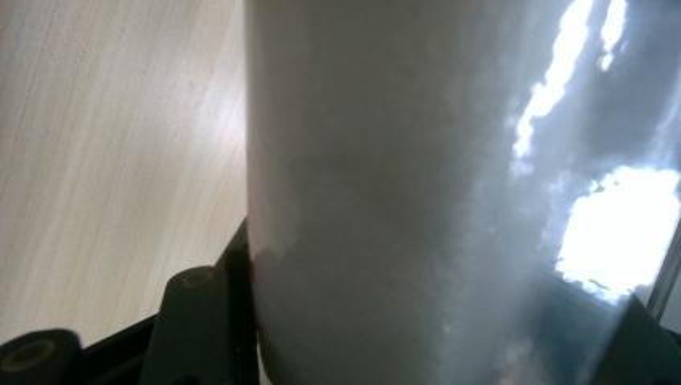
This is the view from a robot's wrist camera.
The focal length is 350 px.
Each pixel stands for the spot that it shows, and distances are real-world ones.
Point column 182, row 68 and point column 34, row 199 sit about 10.5 centimeters from each other.
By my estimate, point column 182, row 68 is 20.6 centimeters from the camera.
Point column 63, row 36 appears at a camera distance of 13.3 centimeters.
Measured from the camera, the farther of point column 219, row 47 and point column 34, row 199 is point column 219, row 47.
